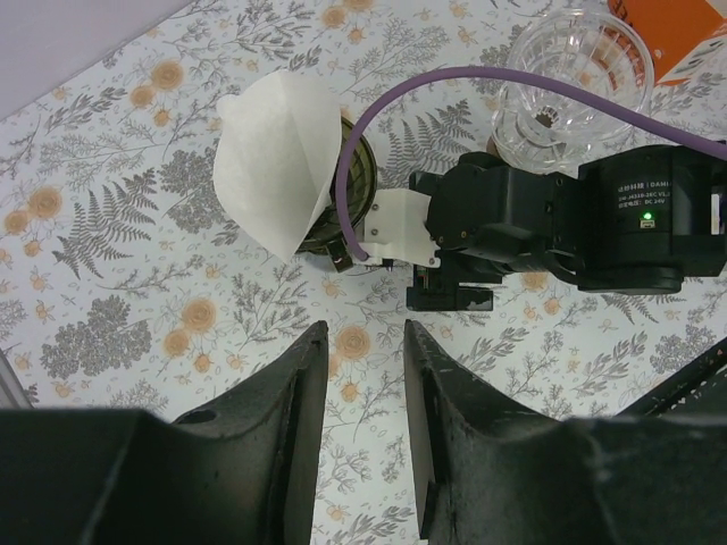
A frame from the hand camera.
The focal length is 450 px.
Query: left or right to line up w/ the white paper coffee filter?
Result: left
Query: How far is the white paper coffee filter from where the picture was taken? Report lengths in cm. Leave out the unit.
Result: 29.6
